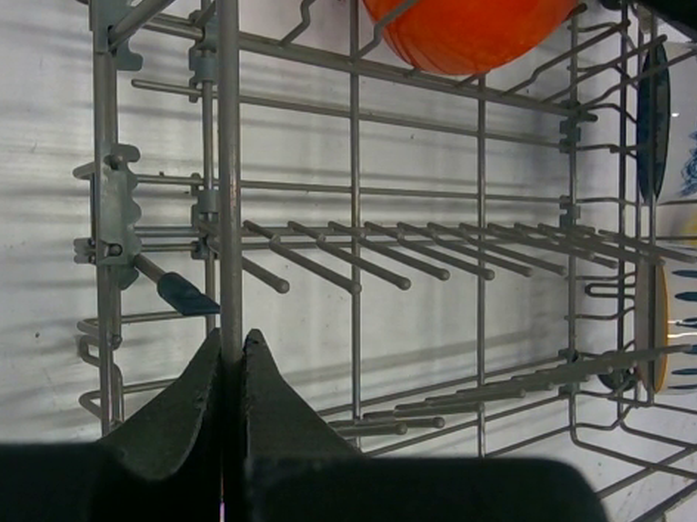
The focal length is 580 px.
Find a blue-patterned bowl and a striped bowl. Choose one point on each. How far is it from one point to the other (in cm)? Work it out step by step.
Blue-patterned bowl: at (682, 121), depth: about 36.3 cm
Striped bowl: at (688, 289), depth: about 37.6 cm
Gap across the image: about 10.9 cm
Depth gap = 37.6 - 36.3 = 1.3 cm
Distance = sqrt(gap across the image^2 + depth gap^2) = sqrt(10.9^2 + 1.3^2) = 11.0 cm
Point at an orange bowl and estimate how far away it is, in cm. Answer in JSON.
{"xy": [498, 6], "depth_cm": 23.6}
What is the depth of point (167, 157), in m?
0.28
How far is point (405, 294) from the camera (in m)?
0.38
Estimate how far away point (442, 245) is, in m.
0.36
